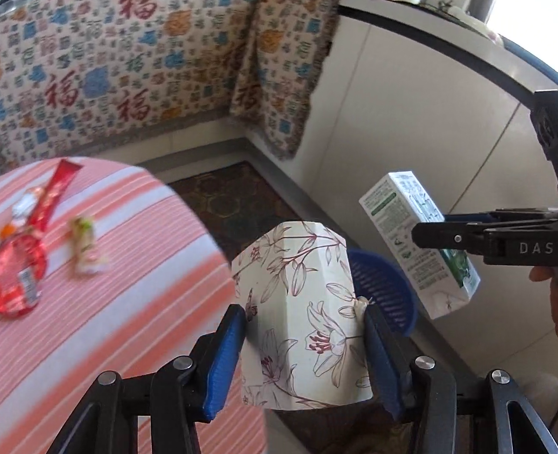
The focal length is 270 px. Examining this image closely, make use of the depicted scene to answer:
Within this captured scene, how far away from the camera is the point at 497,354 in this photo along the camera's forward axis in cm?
49.1

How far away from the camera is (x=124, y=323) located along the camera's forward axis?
0.763 ft

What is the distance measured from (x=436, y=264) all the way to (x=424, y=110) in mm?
557

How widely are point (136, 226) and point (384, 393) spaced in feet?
1.112

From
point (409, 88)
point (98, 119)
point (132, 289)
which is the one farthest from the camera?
point (98, 119)

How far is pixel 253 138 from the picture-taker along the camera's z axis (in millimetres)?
1205

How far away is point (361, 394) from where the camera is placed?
0.086 m

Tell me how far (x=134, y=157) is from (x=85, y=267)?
33.47 inches

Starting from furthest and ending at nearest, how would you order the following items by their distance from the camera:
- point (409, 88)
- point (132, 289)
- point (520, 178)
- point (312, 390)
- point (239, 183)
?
point (239, 183), point (409, 88), point (520, 178), point (132, 289), point (312, 390)

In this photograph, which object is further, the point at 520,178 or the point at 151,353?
the point at 520,178

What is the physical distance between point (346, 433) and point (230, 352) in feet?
2.290

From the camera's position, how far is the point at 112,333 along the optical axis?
0.222 meters

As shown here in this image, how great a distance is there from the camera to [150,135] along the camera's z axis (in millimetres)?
938

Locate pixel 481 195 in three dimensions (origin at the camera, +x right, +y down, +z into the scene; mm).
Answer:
(445, -77, 483)

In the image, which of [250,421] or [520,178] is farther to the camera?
[520,178]

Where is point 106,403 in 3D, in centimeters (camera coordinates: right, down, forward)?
(-4.9, 4.7, 5.2)

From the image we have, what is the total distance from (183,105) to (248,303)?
40.17 inches

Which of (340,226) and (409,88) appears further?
(340,226)

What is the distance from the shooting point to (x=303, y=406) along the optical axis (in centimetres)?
7.9

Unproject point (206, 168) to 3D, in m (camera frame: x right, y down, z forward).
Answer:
(-0.336, -0.267, 1.207)

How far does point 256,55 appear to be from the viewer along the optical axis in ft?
2.839

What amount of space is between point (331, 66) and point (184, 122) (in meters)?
0.603

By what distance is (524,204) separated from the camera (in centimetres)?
39.6
